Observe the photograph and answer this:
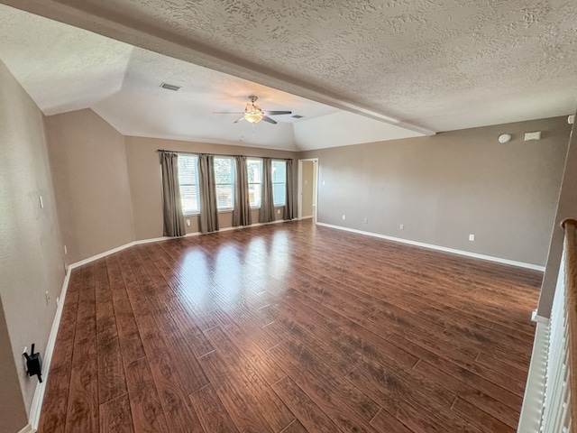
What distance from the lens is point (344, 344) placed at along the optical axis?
2023mm

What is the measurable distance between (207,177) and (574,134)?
6004 millimetres

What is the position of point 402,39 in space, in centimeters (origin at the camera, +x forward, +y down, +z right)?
(152, -118, 76)

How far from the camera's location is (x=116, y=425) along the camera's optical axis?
53.2 inches

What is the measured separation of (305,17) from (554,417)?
2108mm

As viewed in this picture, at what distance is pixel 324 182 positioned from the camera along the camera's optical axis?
7.09m

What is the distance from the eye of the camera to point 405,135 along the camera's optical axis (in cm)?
507

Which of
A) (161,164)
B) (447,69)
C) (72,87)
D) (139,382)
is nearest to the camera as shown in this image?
(139,382)

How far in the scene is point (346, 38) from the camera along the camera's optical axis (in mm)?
1499

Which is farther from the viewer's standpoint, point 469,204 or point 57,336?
point 469,204

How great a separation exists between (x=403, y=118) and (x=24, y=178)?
177 inches

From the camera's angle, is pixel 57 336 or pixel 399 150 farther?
pixel 399 150

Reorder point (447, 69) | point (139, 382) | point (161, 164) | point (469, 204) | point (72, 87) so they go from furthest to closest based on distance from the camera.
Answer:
point (161, 164), point (469, 204), point (72, 87), point (447, 69), point (139, 382)

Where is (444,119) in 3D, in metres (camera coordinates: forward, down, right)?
(3.70, -1.57, 2.52)

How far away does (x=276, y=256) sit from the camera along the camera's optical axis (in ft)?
14.2

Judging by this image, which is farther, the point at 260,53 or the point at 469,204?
the point at 469,204

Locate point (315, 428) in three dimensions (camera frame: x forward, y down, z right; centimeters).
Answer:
(133, 124, 15)

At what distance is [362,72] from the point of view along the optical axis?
199cm

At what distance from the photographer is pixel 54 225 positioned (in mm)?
2953

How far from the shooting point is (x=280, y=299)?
278cm

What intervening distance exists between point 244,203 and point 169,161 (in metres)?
2.21

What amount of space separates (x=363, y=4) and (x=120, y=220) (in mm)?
5169

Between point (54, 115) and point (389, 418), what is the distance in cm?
516
